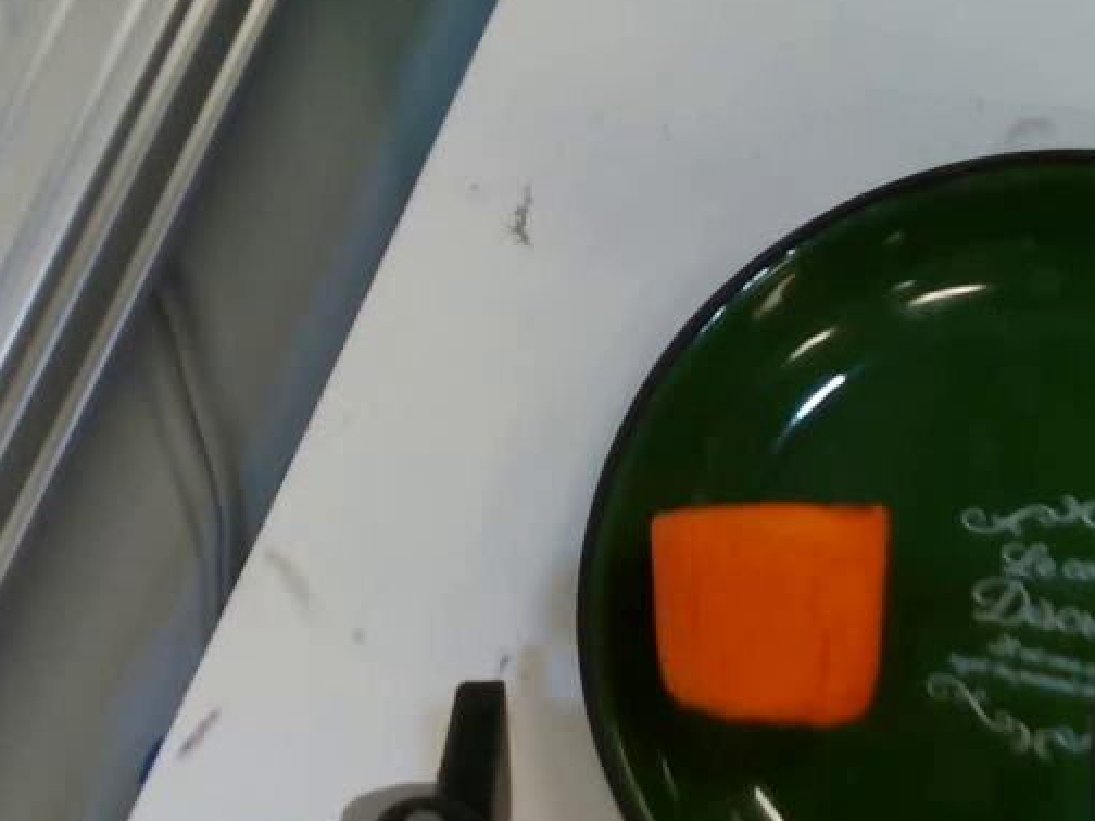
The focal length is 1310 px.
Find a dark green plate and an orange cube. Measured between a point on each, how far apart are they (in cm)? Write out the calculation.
Dark green plate: at (1033, 337), depth ≈ 34.8 cm
Orange cube: at (768, 611), depth ≈ 30.2 cm
Difference in the image plane ≈ 10.3 cm
Depth difference = 34.8 − 30.2 = 4.6 cm
Total distance = √(difference in the image plane² + depth difference²) = √(10.3² + 4.6²) = 11.3 cm
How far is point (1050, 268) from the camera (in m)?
0.34
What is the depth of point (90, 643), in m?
0.71
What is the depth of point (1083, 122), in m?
0.36
